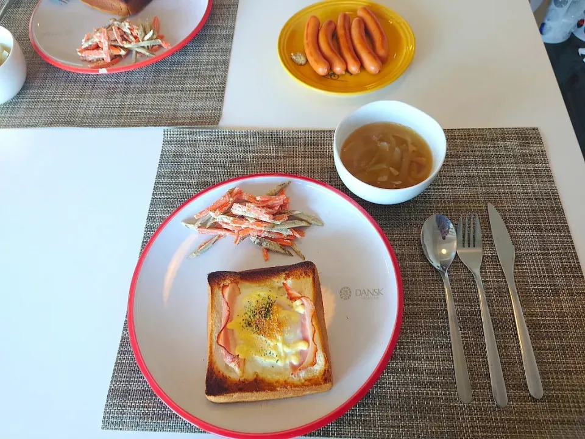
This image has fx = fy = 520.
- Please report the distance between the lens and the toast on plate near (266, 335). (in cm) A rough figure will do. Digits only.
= 45
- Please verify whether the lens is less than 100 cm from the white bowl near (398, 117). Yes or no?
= yes
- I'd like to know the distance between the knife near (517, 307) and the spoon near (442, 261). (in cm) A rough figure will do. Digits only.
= 8
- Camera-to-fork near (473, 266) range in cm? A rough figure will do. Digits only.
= 50
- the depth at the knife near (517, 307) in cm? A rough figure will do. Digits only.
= 48
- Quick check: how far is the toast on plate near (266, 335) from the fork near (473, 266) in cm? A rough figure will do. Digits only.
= 21
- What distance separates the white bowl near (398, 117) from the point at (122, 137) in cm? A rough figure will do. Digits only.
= 32
